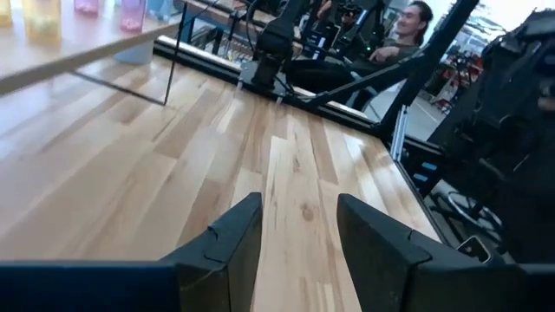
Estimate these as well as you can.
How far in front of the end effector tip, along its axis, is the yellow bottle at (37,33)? Roughly 5.4 inches
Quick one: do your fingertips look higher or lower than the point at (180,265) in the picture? Higher
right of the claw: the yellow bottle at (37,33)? No
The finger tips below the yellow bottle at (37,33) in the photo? Yes
